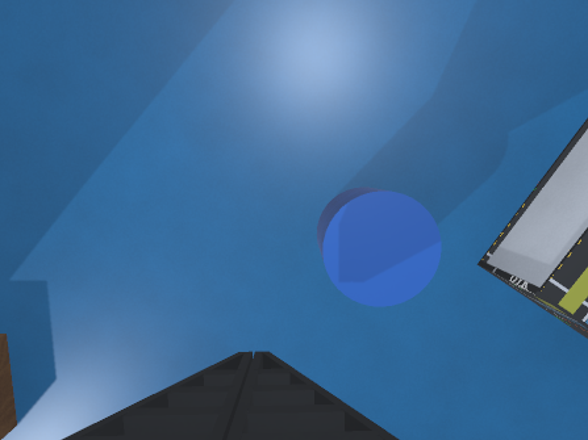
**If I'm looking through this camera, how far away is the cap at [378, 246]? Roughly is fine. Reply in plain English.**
The camera sees the cap at [378, 246] at a depth of 11 cm.

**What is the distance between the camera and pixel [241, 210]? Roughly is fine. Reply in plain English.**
From the lens, pixel [241, 210] is about 14 cm away.

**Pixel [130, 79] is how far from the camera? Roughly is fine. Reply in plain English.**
The distance from the camera to pixel [130, 79] comes out to 13 cm.

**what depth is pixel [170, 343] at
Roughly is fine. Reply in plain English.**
The picture puts pixel [170, 343] at a depth of 14 cm.

